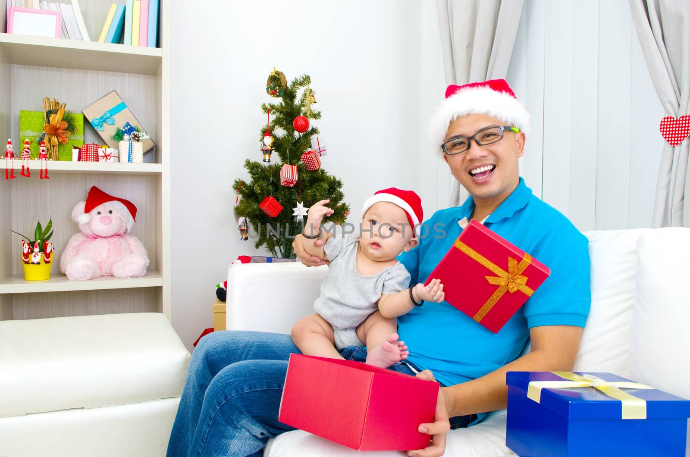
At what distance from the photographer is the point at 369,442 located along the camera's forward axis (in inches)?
31.3

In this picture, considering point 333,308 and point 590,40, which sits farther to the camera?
point 590,40

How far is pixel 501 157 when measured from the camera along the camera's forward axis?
46.6 inches

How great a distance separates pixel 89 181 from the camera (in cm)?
262

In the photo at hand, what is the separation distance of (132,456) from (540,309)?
1.22 meters

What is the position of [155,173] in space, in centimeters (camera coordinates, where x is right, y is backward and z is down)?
(-98, -257, -28)

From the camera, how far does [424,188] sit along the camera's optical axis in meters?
3.27

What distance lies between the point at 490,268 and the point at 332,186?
1.76 meters

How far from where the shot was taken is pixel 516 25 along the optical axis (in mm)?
2328

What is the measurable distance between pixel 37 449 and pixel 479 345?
1.22 m

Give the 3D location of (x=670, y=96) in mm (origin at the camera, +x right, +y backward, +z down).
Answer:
(1027, -1565, -416)

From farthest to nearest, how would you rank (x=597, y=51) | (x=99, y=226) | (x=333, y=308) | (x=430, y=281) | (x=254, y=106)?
1. (x=254, y=106)
2. (x=99, y=226)
3. (x=597, y=51)
4. (x=333, y=308)
5. (x=430, y=281)

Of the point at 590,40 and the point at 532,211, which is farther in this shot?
the point at 590,40

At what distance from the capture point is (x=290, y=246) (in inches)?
107

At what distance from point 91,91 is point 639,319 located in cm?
268

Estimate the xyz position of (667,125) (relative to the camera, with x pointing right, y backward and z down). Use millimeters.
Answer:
(1011, -1555, -324)

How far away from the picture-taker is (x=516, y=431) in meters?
0.84

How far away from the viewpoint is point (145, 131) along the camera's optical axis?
270 cm

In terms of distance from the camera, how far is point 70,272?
7.72 ft

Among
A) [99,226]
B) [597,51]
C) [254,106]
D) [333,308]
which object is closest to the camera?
[333,308]

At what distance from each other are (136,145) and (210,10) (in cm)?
99

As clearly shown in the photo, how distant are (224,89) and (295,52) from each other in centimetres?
50

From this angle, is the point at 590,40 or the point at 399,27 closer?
the point at 590,40
